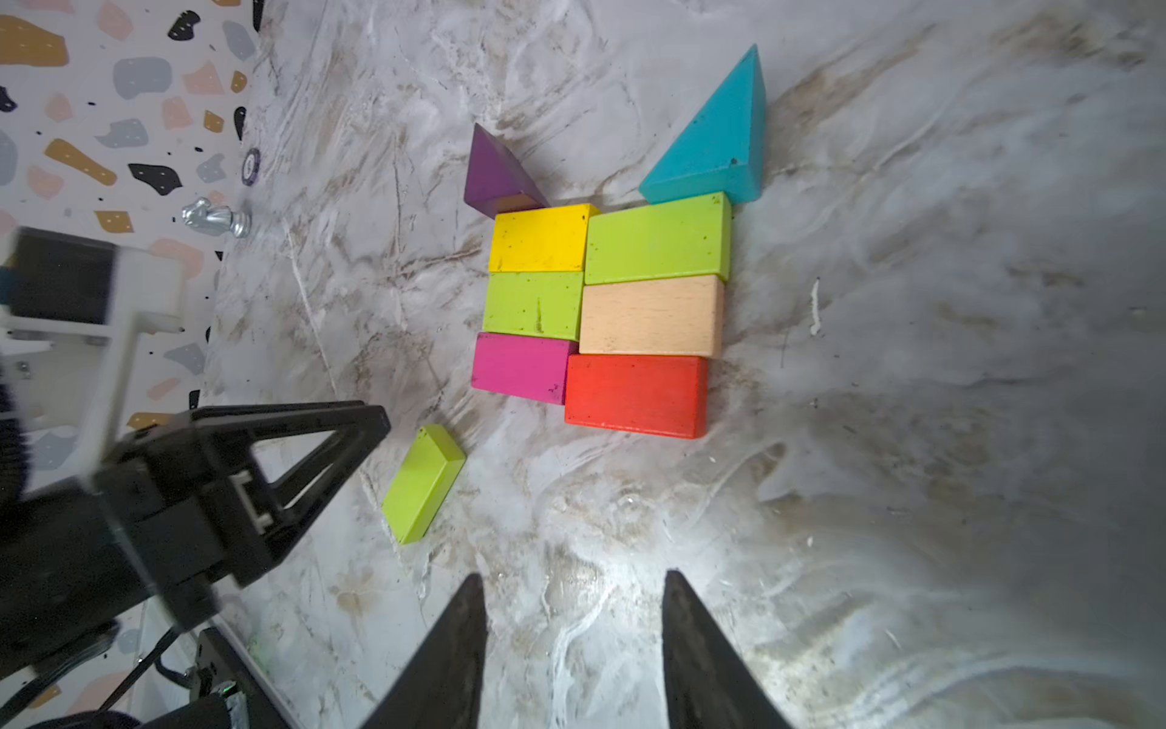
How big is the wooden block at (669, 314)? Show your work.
Actual size ≈ 6.0 cm
Edge pixels: (581, 312), (723, 316)
Size in the image = √((723 − 581)² + (316 − 312)²) = 142 px
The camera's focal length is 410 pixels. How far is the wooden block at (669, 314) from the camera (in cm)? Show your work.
Depth = focal length × actual size ÷ size in the image = 410 × 6.0 ÷ 142 = 17.3 cm
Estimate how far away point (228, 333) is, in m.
0.446
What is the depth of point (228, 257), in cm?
47.1
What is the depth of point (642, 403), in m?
0.165
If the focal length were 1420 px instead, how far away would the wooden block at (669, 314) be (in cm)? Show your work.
Depth = focal length × actual size ÷ size in the image = 1420 × 6.0 ÷ 142 = 60.0 cm
